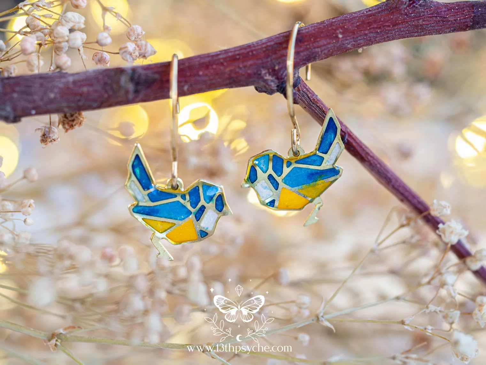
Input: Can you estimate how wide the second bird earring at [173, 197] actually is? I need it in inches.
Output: 0.8 inches
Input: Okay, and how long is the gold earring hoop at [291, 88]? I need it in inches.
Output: 0.9 inches
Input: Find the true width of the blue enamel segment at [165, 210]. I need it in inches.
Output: 0.1 inches
